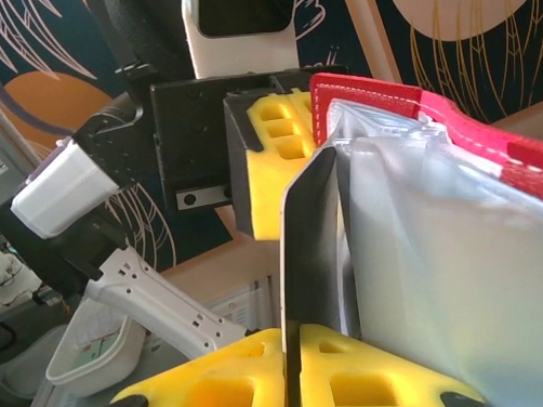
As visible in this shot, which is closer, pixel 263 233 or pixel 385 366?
pixel 385 366

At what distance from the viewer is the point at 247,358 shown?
0.250ft

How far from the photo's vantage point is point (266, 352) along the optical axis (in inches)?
3.11

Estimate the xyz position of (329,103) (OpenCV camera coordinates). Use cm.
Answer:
(1.8, -3.2, 13.4)

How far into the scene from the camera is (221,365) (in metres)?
0.073

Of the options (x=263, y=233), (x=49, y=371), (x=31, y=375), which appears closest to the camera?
(x=263, y=233)

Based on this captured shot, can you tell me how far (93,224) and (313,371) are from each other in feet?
1.480

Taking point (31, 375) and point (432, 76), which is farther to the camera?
point (31, 375)

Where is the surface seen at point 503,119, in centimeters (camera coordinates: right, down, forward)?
(41.5, -15.0, 74.6)

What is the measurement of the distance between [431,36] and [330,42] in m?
0.164

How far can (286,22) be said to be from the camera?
0.181 metres

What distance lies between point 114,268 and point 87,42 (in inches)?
14.31

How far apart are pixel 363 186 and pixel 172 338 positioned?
0.458 metres

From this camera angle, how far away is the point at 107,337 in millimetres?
854

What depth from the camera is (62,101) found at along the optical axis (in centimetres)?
67.9

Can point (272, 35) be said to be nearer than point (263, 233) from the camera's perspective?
No

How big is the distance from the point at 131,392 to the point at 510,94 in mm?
820

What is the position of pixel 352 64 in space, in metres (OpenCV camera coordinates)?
(0.131, -0.226, 0.684)

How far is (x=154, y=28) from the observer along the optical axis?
23.2cm

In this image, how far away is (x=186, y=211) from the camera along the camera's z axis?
212 mm

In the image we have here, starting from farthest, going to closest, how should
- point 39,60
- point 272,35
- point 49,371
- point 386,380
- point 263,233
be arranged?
point 49,371 > point 39,60 > point 272,35 > point 263,233 > point 386,380

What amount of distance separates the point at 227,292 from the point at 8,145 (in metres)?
0.473

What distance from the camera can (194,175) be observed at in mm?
199
